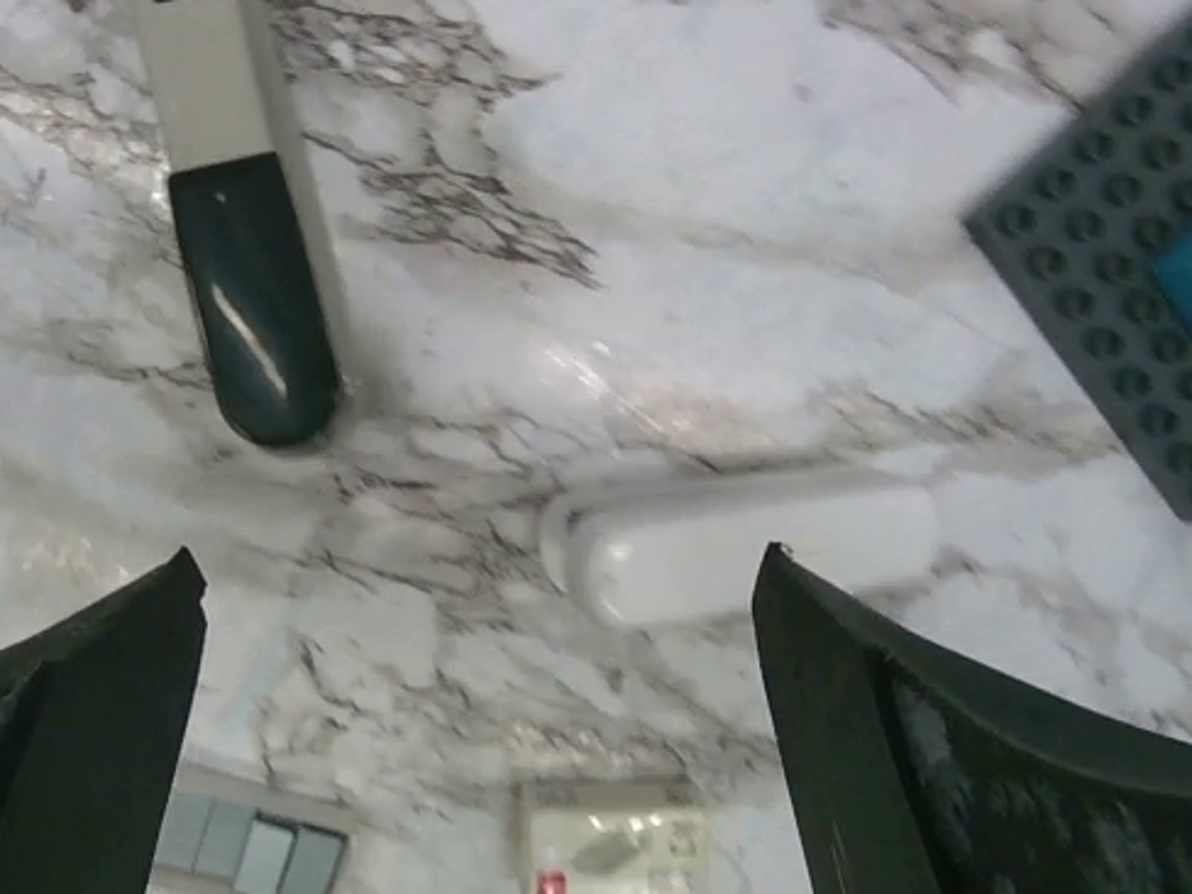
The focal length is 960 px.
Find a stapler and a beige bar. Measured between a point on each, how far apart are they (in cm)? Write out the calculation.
Stapler: pixel (221, 113), depth ≈ 20.8 cm
Beige bar: pixel (213, 67), depth ≈ 20.9 cm
Difference in the image plane ≈ 1.1 cm
Depth difference = 20.9 - 20.8 = 0.1 cm
Straight-line distance = √(difference in the image plane² + depth difference²) = √(1.1² + 0.1²) = 1.1 cm
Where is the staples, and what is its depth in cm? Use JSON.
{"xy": [247, 853], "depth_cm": 27.1}
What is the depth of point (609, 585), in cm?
23.1
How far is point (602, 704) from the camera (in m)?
0.291
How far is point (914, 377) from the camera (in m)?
0.290
